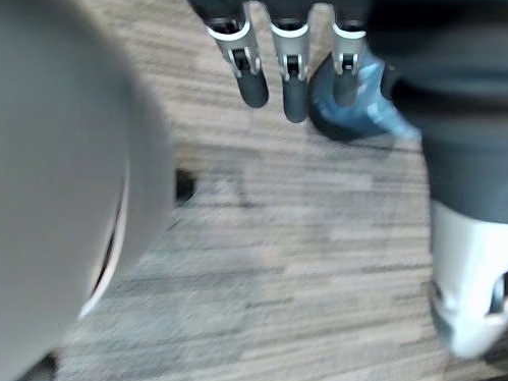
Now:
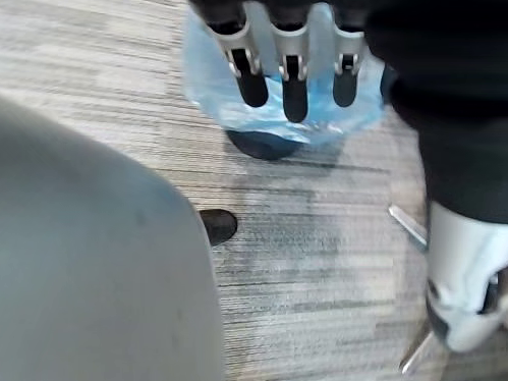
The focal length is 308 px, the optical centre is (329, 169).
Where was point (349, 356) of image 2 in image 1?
[399, 307]
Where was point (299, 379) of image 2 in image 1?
[362, 325]
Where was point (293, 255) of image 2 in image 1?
[359, 227]
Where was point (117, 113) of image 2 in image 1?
[215, 96]
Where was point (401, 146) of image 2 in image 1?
hidden
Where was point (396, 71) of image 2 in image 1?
on the gripper
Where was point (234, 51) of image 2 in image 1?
on the gripper
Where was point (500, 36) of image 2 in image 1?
on the gripper
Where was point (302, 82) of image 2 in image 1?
on the gripper
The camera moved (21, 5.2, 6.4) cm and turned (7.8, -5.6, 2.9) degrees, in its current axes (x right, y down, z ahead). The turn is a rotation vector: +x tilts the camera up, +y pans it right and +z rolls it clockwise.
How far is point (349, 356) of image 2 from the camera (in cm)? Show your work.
In image 1: (399, 307)
Lens distortion: small
With the camera's turn undone = (399, 307) rotated by (-7.8, 5.6, -2.9) degrees = (447, 361)
Shift in x = 447 - 349 = 98 px
Pixels from centre = 447 - 329 = 118 px
Depth = (focal length × move right - pixels from centre × move ahead) / shift = (308 × 21 - 118 × 6.4) / 98 = (6468 - 755.2) / 98 = 5712.8 / 98 = 58.3 cm
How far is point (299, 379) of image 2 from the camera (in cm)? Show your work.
In image 1: (362, 325)
Lens distortion: small
With the camera's turn undone = (362, 325) rotated by (-7.8, 5.6, -2.9) degrees = (407, 382)
Shift in x = 407 - 299 = 108 px
Pixels from centre = 407 - 329 = 78 px
Depth = (focal length × move right - pixels from centre × move ahead) / shift = (308 × 21 - 78 × 6.4) / 108 = (6468 - 499.2) / 108 = 5968.8 / 108 = 55.3 cm
